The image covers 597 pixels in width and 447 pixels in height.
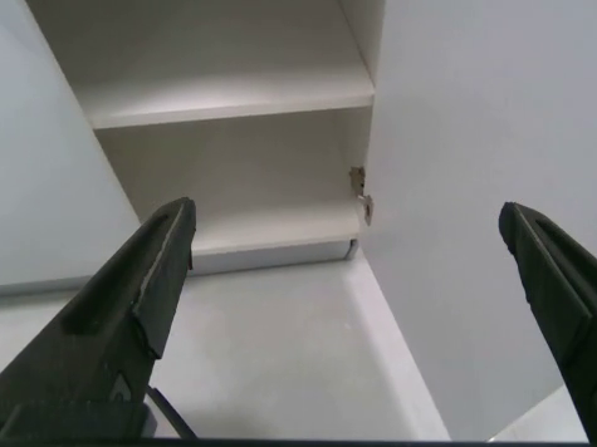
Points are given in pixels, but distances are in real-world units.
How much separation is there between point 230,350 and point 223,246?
191 millimetres

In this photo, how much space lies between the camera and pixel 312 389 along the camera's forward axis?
2.329ft

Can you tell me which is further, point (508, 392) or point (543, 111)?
point (508, 392)

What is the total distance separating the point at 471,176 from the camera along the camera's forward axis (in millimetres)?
375

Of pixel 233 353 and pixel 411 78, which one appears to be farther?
pixel 233 353

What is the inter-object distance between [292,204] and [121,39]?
1.281 ft

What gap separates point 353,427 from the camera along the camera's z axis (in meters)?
0.669

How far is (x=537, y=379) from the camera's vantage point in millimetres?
345

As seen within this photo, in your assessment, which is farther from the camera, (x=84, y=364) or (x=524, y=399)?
(x=524, y=399)

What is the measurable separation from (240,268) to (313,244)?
15.9 centimetres

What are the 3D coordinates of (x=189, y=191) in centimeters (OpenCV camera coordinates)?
(-20.9, -6.2, 81.2)

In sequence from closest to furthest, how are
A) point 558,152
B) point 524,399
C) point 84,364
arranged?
1. point 84,364
2. point 558,152
3. point 524,399

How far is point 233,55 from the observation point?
62.6 cm

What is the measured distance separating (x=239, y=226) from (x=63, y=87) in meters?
0.367

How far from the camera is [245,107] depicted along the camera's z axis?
553 millimetres

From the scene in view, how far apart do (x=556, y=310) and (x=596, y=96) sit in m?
0.202

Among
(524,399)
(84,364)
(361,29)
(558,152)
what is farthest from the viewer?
(361,29)

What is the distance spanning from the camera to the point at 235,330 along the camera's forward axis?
782 mm

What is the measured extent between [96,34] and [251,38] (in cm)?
24.5

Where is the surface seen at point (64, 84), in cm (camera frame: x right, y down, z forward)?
(-26.8, -16.0, 48.8)

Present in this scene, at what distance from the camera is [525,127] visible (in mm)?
294

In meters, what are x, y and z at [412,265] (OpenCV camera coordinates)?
(0.155, 0.057, 0.551)

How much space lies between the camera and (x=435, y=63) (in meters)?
0.390
